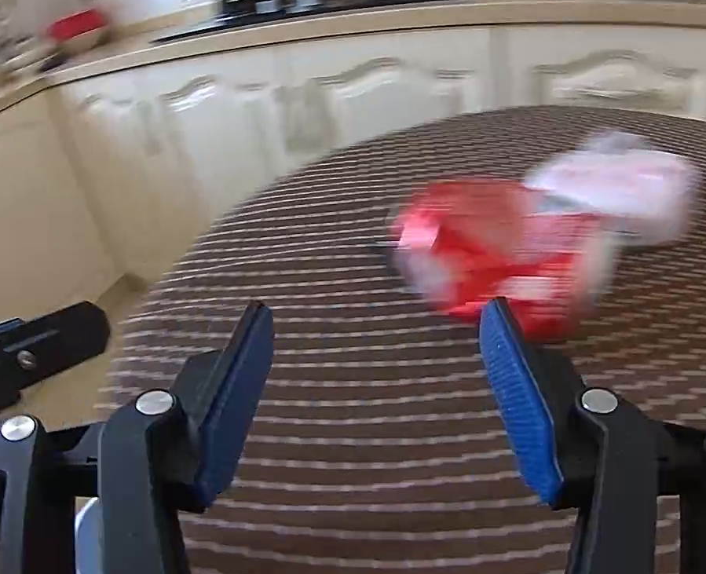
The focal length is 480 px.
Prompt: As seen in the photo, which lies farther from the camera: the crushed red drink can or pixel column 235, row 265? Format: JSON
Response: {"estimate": "pixel column 235, row 265"}

